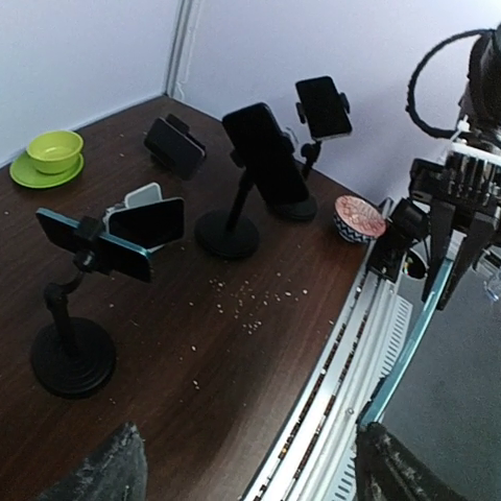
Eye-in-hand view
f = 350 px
Input: tcp to the black round-based phone stand seen at (74, 373) along the approach axis, how far
(A) 36.9cm (B) 13.3cm (C) 22.1cm
Output: C
Input: Relative to my fingertips, how far to the side is the black round-based phone stand seen at (74, 373)?
(A) 21.3cm right (B) 21.3cm left
Output: B
